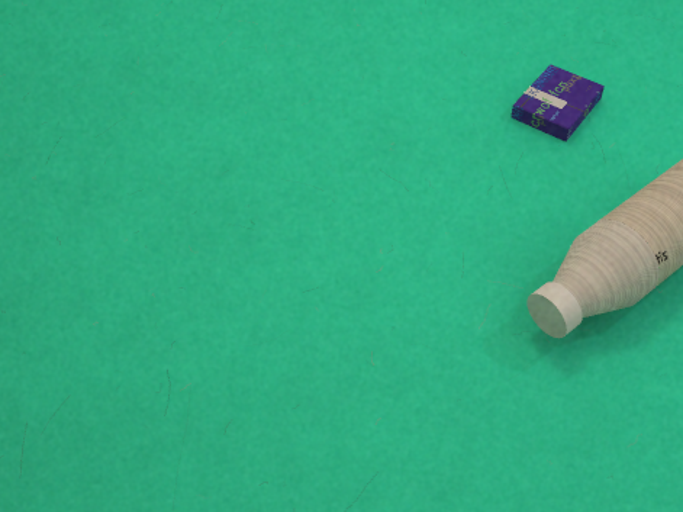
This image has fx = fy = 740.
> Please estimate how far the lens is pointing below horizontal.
52 degrees
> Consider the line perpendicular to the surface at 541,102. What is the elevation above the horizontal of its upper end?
90 degrees
